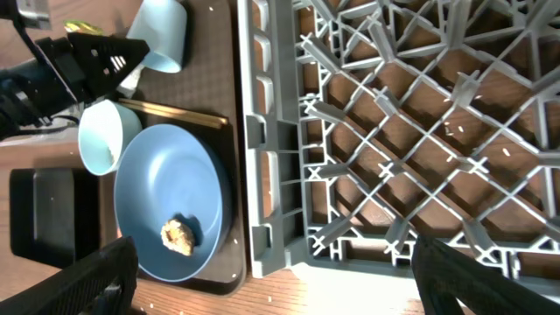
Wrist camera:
- move needed by the fingertips to reach the cup at pixel column 158, row 27, gripper frame
- 158 millimetres left, 71 millimetres up and 334 millimetres forward
